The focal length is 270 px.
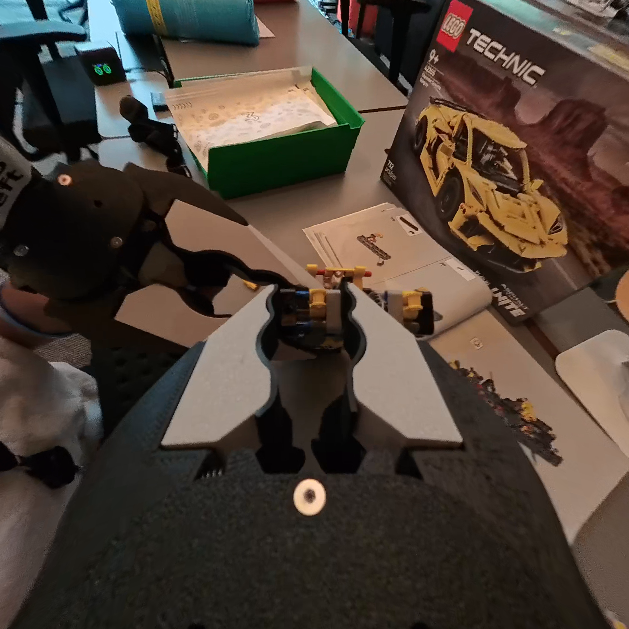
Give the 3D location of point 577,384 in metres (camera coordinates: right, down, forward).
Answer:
(0.375, 0.099, 0.377)

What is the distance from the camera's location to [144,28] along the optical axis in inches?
28.72

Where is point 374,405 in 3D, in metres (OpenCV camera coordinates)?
(0.016, 0.024, 0.071)

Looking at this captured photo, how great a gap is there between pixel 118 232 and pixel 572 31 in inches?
19.56

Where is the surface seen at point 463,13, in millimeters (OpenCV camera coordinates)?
(188, -380, 333)

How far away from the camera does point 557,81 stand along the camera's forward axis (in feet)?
0.92

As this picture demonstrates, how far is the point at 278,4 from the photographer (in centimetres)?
97.6

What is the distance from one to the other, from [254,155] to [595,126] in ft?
1.38

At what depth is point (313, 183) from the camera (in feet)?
1.75

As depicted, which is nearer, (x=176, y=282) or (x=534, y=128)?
(x=176, y=282)

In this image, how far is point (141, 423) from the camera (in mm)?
67

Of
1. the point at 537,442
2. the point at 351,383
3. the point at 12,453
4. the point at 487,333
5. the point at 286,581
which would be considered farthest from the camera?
the point at 487,333

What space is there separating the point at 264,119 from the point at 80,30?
0.72m

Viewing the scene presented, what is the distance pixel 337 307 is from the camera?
13.2cm

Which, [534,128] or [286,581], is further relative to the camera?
[534,128]

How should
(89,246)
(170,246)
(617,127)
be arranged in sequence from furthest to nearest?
1. (617,127)
2. (170,246)
3. (89,246)

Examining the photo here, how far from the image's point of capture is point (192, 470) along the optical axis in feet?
0.19

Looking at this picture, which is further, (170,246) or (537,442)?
(537,442)

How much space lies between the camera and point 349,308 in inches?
4.72

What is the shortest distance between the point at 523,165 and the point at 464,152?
8.8 cm

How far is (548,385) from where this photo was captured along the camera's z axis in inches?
14.67

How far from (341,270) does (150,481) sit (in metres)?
0.15

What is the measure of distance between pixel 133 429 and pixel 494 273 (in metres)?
0.48
